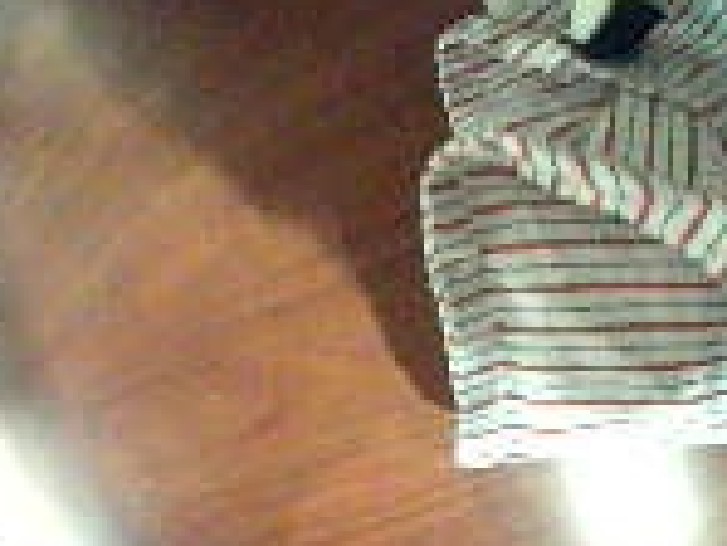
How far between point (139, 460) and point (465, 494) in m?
0.142

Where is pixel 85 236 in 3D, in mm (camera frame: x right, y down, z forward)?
(-114, -23, 129)

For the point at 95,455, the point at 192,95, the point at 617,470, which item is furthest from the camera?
the point at 95,455

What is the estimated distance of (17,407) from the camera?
152 millimetres

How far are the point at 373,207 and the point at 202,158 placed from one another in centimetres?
5.9

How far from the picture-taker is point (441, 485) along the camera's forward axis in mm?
104

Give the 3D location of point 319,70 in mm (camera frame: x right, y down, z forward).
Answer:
(-11, -62, 108)

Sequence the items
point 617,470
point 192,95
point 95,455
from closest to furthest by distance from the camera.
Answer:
point 617,470 < point 192,95 < point 95,455

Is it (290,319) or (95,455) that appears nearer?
(290,319)

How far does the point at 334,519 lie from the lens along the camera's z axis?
11.2cm

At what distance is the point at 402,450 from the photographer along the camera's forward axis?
0.349 ft

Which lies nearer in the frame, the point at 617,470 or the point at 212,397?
the point at 617,470

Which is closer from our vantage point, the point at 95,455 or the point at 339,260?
the point at 339,260

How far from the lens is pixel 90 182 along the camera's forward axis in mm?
127

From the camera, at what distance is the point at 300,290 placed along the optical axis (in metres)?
0.112

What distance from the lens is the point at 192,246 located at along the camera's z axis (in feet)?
0.388

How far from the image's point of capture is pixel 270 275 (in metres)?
0.113

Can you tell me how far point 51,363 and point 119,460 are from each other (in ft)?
0.210

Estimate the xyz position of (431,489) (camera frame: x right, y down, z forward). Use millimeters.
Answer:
(25, 68, 105)

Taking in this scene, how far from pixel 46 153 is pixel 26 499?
252mm

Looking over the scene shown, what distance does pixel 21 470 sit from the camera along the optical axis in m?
0.159

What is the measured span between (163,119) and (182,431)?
0.120 m
